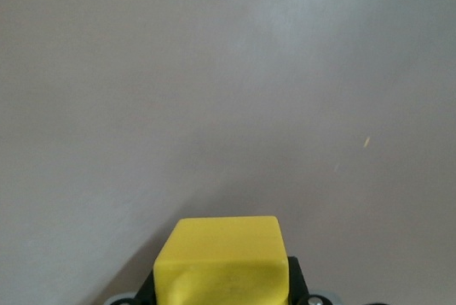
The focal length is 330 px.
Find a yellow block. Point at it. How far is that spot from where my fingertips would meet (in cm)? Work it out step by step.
Where the fingertips would meet: pixel (227, 272), depth ≈ 16.4 cm
Yellow block: pixel (222, 268), depth ≈ 11.7 cm
Forward = object depth − fingertip depth = 11.7 − 16.4 = -4.7 cm
Right of the fingertips ≈ 0.1 cm
Down from the fingertips ≈ -1.8 cm
Straight-line distance = √(forward² + right² + down²) = √((-4.7)² + 0.1² + (-1.8)²) = 5.0 cm
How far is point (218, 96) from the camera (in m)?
0.367
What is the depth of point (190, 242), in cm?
13.3
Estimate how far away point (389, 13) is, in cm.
34.7
